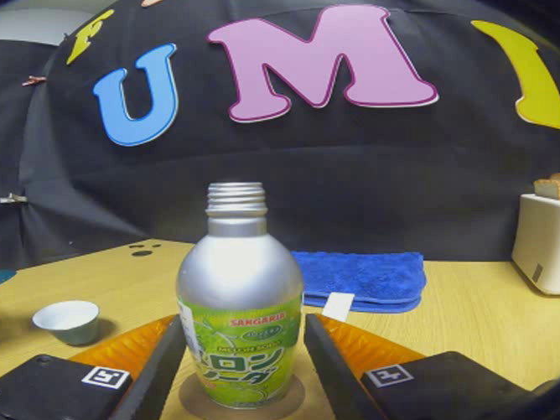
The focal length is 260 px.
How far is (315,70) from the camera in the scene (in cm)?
35.3

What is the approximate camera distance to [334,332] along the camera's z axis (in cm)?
11.7

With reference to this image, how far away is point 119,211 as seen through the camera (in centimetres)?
61.0

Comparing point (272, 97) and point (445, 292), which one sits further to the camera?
point (272, 97)

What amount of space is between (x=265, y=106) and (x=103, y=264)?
52.6 centimetres

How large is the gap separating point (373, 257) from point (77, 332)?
1.420 feet

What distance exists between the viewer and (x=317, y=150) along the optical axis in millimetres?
411

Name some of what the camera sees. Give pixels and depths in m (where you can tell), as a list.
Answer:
- coaster [285, 407]: 0.124 m
- water bottle [239, 273]
- teacup [67, 321]: 0.194 m

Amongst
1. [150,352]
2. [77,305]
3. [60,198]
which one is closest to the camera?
[150,352]

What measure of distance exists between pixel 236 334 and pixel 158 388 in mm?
47

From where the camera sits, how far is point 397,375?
6.5 cm

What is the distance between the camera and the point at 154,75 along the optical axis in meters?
0.431

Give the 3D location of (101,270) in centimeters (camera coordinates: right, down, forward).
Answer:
(-38.6, 14.3, 43.7)

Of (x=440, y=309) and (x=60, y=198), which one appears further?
(x=60, y=198)

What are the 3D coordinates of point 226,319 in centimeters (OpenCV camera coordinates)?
(-2.2, 5.4, 9.9)

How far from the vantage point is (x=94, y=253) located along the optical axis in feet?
1.885

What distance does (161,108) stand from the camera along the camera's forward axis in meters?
0.461

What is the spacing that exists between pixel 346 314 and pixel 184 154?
1.473 feet
